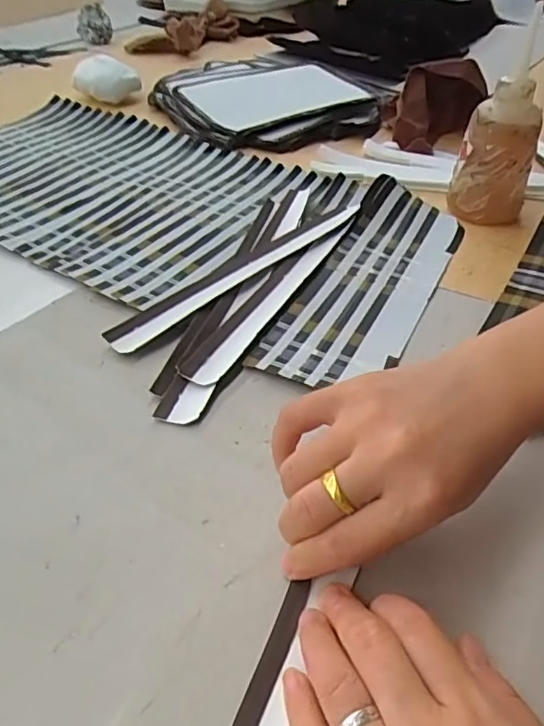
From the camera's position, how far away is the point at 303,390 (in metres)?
0.332

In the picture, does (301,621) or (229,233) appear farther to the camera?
(229,233)

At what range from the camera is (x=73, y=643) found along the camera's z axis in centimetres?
22.4

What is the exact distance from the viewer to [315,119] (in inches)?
24.81

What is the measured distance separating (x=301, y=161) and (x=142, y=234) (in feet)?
0.651

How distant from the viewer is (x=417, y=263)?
441 mm

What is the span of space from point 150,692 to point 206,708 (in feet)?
0.074

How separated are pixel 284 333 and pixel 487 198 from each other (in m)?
0.239

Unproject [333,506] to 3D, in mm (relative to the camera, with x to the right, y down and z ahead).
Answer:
(24, 56, 216)

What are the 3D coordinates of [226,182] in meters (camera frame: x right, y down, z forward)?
(-0.044, -0.176, 0.541)

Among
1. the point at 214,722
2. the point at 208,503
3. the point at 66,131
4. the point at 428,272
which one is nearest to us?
the point at 214,722

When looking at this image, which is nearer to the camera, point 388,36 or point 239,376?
point 239,376

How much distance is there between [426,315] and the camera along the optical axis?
15.46 inches

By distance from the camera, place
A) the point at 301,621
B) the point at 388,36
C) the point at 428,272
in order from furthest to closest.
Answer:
the point at 388,36, the point at 428,272, the point at 301,621

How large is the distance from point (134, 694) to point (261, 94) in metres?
0.710

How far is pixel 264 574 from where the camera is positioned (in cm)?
24.9

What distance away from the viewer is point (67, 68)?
2.545ft

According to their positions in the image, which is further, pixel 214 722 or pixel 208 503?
pixel 208 503

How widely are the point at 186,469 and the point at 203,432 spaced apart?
0.026 m

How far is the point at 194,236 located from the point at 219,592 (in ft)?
1.015

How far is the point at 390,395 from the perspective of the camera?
232 millimetres

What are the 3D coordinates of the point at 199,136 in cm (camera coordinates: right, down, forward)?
(-7.9, -24.9, 60.6)

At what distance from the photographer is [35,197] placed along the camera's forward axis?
1.667ft
